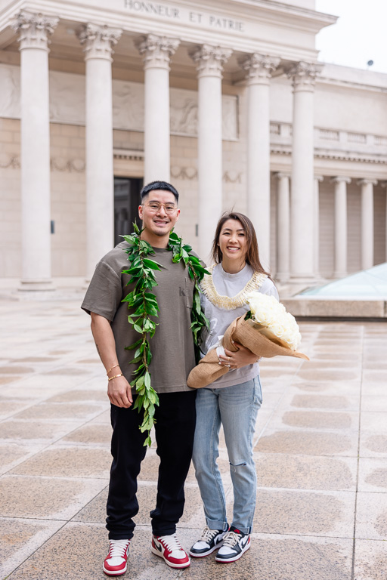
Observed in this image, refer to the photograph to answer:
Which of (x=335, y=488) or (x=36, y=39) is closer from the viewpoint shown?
(x=335, y=488)

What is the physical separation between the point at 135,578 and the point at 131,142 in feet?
116

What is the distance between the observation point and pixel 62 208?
35625mm

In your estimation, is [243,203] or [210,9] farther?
[243,203]

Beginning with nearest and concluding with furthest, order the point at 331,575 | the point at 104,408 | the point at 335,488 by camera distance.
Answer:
the point at 331,575
the point at 335,488
the point at 104,408

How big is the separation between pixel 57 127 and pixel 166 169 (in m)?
7.02

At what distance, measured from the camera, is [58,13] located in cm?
2931

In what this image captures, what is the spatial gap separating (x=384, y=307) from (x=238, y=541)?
1543 cm

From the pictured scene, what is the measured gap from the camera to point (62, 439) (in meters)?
7.10

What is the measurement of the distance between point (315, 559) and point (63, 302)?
80.8 feet

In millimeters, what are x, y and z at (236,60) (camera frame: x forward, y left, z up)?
(38000, -2369, 12769)

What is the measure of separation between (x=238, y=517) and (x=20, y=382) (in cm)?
645

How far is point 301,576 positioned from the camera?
4117 millimetres

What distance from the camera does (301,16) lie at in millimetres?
36062

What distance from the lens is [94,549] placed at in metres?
4.51

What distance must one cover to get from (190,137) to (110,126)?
393 inches

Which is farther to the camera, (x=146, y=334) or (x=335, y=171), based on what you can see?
(x=335, y=171)

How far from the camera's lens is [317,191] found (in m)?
47.5

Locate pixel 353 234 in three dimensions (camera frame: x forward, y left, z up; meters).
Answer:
(52.94, -12.36, 4.29)

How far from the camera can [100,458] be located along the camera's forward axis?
256 inches

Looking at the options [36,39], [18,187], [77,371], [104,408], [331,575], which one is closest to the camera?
[331,575]

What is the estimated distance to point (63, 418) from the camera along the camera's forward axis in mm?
8047

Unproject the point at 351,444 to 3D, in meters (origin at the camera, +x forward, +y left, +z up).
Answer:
(6.89, -1.59, -1.56)
